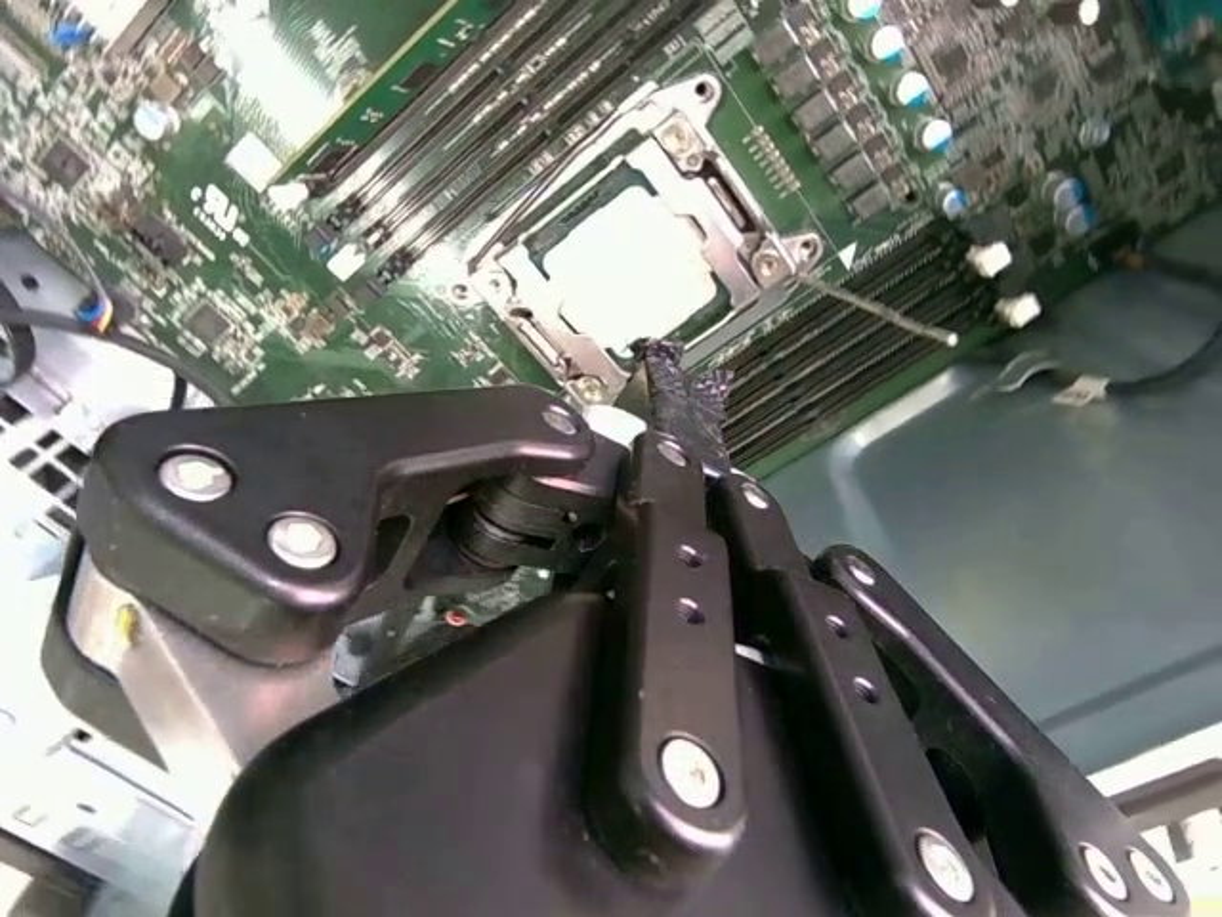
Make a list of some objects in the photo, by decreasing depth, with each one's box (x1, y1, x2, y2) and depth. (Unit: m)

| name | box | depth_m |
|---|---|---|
| black cable | [0, 285, 231, 405] | 0.251 |
| black memory slot | [328, 2, 596, 231] | 0.214 |
| green motherboard | [0, 0, 1222, 441] | 0.209 |
| black memory slot | [315, 0, 563, 212] | 0.209 |
| black cable | [1123, 252, 1222, 296] | 0.201 |
| black cable | [1107, 325, 1222, 397] | 0.188 |

